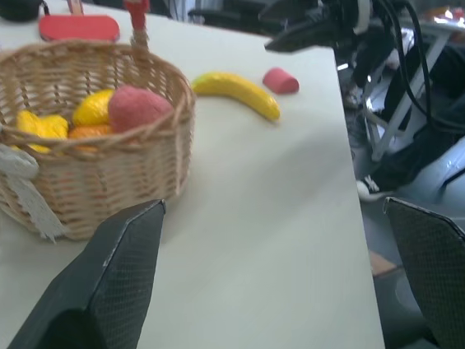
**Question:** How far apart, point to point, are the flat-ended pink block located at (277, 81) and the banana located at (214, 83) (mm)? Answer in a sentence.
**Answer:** It's about 110 mm.

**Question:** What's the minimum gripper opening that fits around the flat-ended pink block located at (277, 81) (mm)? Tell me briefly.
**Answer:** Something like 39 mm.

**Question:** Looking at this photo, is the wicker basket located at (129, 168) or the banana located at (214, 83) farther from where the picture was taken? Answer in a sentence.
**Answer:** It would be the banana.

